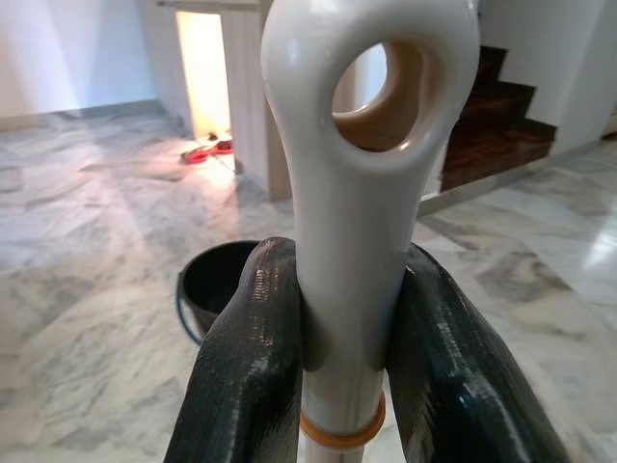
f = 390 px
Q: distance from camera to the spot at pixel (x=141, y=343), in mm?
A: Depth: 1054 mm.
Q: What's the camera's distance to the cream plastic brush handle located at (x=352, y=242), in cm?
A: I'd say 6.3 cm.
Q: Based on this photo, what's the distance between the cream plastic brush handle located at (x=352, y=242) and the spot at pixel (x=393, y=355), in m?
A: It comes to 0.030 m.
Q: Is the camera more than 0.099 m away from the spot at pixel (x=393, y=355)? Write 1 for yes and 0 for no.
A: 0
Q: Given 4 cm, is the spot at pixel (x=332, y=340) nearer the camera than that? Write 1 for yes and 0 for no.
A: 0
